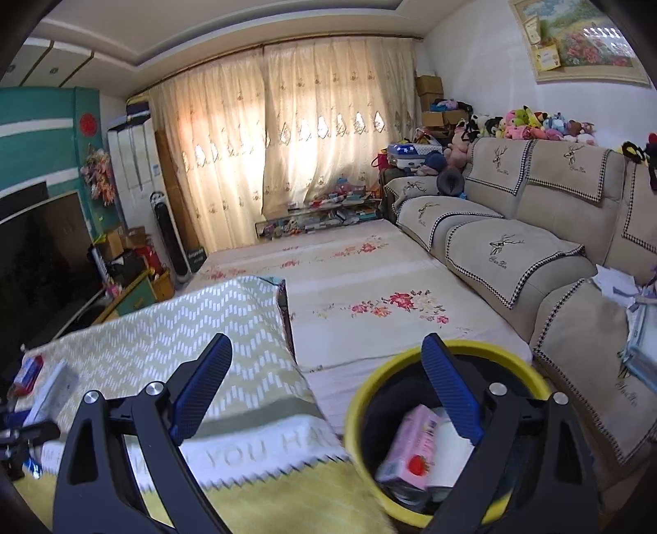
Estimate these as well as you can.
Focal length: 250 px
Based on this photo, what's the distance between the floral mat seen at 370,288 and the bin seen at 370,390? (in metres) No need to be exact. The distance is about 1.1 m.
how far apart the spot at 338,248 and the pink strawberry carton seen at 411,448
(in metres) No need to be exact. About 1.7 m apart.
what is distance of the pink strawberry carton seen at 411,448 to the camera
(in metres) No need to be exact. About 0.2 m from the camera.
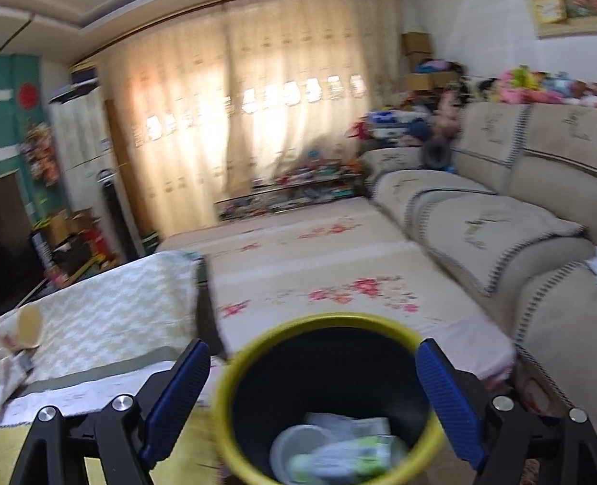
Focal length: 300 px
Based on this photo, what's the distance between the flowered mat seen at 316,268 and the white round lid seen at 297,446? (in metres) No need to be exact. The distance is about 1.2 m.
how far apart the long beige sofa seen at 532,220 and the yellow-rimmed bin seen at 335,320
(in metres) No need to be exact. About 1.0 m apart.
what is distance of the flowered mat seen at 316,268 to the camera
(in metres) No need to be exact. About 1.5 m from the camera.
